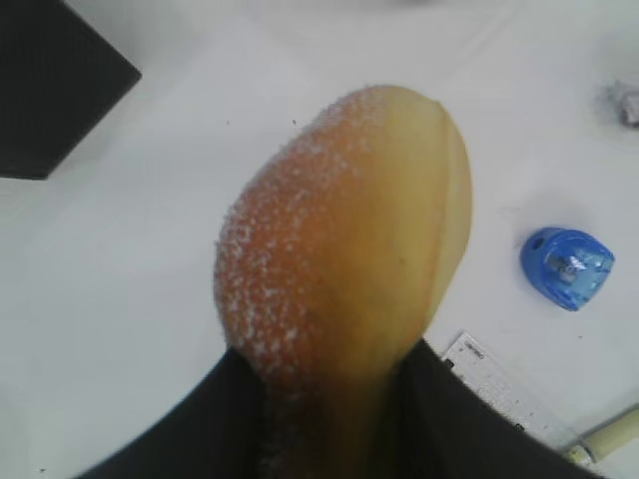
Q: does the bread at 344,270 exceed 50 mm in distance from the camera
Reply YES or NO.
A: YES
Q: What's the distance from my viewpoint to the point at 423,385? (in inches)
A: 3.4 in
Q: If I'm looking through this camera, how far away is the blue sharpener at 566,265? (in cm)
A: 24.1 cm
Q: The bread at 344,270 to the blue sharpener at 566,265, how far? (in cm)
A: 19.3 cm
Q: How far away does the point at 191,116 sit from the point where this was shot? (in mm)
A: 241 mm
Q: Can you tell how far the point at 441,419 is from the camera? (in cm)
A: 7.6 cm
